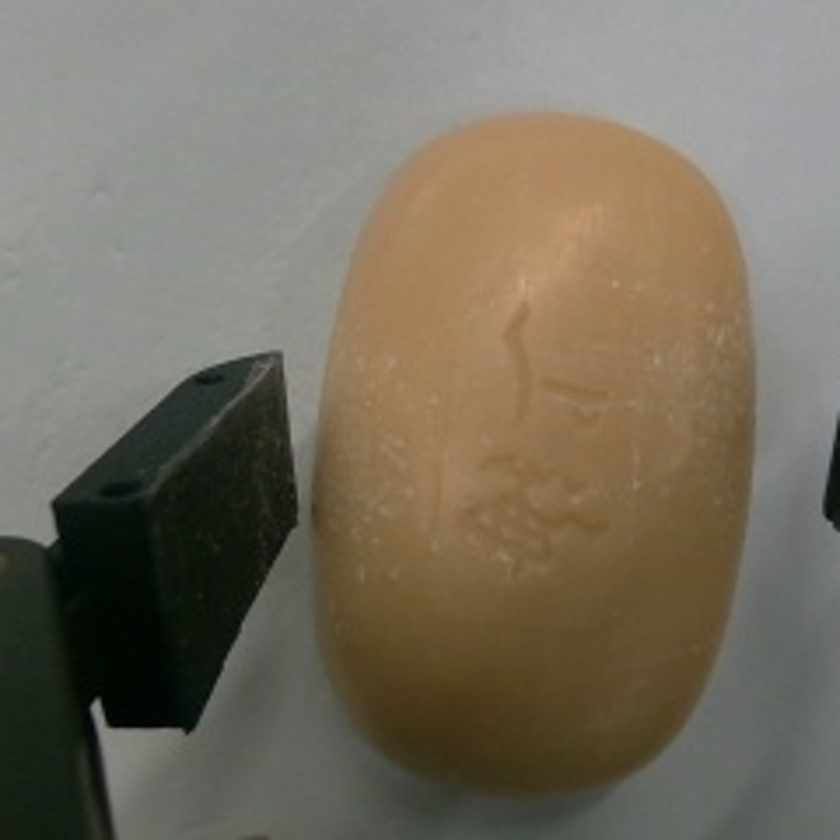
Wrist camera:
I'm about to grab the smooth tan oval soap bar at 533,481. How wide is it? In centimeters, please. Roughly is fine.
around 5 cm
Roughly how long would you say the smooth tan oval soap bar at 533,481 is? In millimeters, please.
around 85 mm
